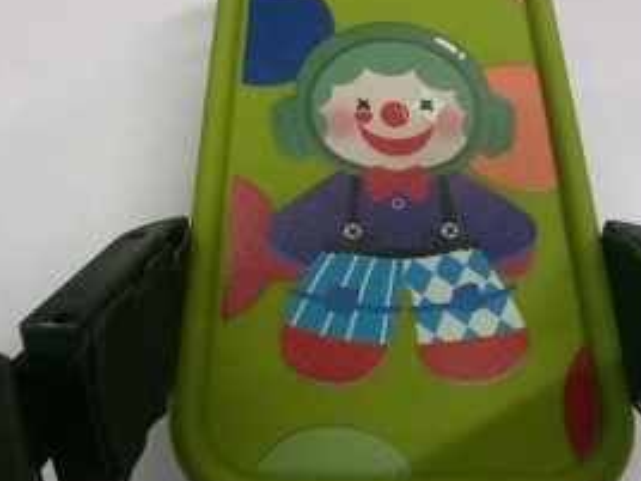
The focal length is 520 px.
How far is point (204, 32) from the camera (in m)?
0.18
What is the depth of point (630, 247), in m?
0.08
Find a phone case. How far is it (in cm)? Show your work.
Pixel: (398, 381)
Endpoints: (194, 230), (596, 230)
Size in the image = 596 - 194 = 402 px
Actual size ≈ 6.8 cm
Depth = focal length · actual size / size in the image = 520 · 6.8 / 402 = 8.8 cm
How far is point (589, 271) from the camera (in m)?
0.09
